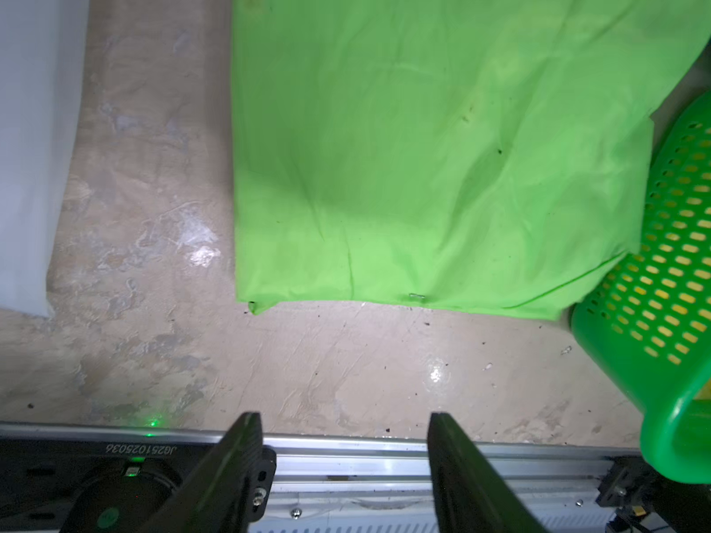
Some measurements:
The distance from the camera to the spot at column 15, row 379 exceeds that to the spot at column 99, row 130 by 3.5 centimetres.
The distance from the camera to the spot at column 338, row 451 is 26.3 centimetres.
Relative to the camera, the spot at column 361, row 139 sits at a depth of 15.3 centimetres.
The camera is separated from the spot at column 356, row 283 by 18.0 centimetres.
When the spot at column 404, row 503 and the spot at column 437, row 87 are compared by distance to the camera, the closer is the spot at column 437, row 87.
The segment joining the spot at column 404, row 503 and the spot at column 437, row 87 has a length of 34.8 centimetres.
